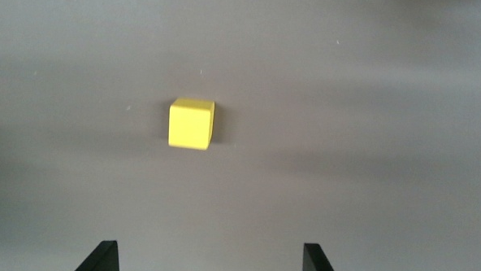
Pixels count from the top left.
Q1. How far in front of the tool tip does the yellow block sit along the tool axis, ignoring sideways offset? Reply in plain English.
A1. Along the gripper's pointing direction, the yellow block lies ahead of the fingertips by 0.221 meters.

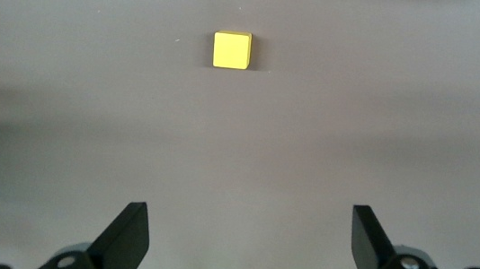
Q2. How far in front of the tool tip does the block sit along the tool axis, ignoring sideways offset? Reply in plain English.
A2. Along the gripper's pointing direction, the block lies ahead of the fingertips by 0.350 meters.

